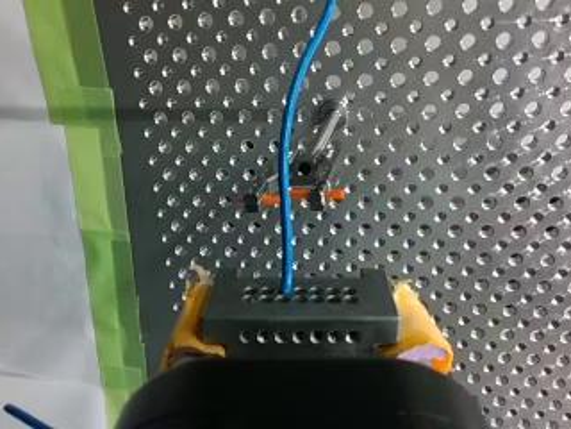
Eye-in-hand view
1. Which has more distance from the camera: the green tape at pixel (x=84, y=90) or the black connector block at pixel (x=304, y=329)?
the green tape
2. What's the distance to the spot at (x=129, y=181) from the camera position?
about 0.396 m
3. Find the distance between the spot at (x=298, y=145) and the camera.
about 0.362 m
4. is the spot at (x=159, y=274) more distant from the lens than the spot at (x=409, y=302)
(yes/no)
yes
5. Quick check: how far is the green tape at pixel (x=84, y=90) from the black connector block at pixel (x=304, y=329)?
about 0.323 m
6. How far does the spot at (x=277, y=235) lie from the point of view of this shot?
about 0.390 m
